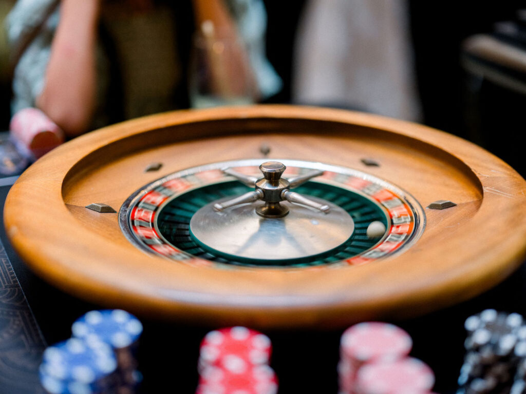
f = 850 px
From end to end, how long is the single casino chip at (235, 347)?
43 mm
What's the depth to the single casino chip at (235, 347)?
513 mm
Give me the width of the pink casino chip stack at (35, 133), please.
45 mm
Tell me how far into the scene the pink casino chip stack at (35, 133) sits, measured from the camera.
847 mm
